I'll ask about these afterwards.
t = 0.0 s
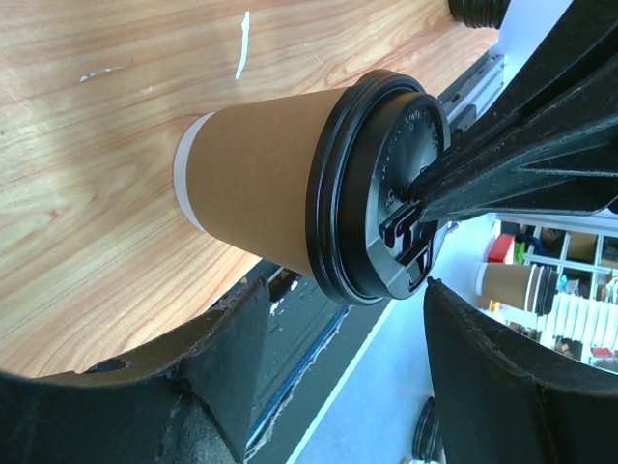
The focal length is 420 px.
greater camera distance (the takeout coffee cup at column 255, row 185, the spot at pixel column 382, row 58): The spot at pixel column 382, row 58
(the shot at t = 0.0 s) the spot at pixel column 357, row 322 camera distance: 35.8 centimetres
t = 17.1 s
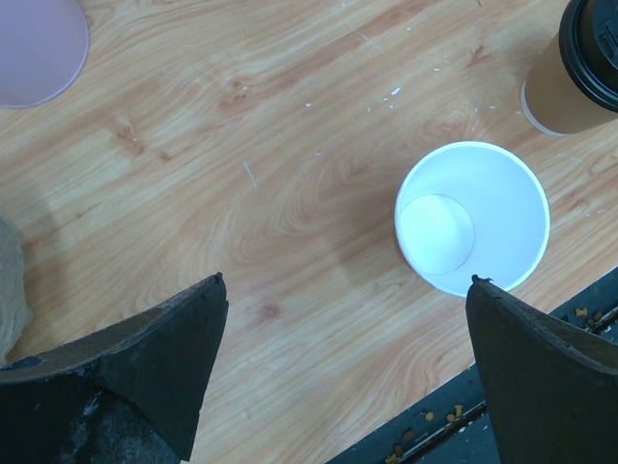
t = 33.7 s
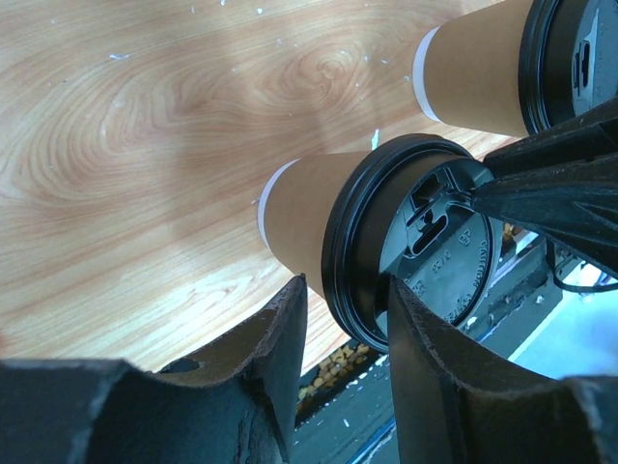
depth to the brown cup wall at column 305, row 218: 17.2 centimetres
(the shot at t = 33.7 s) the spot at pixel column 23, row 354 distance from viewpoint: 18.2 centimetres
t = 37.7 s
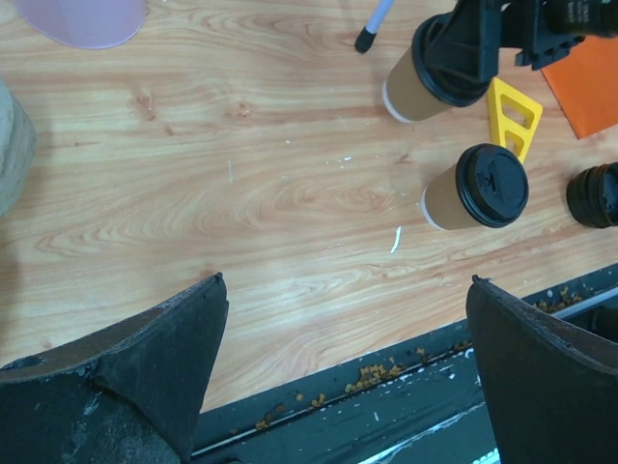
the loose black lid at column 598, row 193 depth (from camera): 53.9 centimetres
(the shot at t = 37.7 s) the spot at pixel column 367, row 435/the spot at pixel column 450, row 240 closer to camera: The spot at pixel column 367, row 435
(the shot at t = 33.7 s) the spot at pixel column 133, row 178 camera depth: 19.0 centimetres
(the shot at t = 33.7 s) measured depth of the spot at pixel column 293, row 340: 10.3 centimetres
